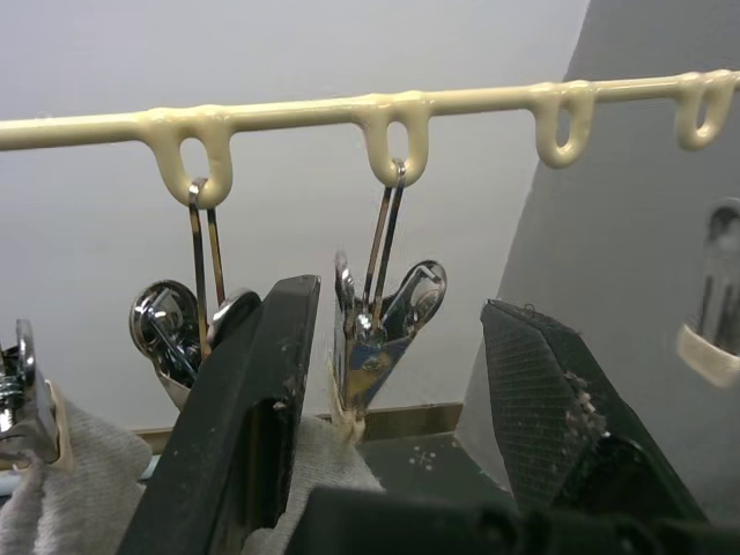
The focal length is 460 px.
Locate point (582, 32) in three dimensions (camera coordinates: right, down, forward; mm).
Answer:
(385, -433, 803)

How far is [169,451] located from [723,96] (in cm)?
16.6

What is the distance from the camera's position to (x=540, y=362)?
3.14 inches

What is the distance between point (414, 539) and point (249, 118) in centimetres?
9.4

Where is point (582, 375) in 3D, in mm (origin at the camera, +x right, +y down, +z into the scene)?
(35, 16, 73)

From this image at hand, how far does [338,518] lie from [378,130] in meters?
0.109

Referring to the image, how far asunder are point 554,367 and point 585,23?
0.922 metres

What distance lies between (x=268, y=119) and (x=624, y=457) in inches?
4.24

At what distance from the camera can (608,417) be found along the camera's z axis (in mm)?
65

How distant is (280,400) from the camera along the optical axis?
0.064 metres

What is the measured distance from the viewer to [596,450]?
0.064m

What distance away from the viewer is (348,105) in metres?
0.131

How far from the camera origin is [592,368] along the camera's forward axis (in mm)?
74

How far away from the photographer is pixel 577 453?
67 mm

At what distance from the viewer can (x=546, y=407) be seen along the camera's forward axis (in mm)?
75

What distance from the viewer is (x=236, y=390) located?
2.57 inches

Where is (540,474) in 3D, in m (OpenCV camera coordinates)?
(0.028, 0.032, 0.074)
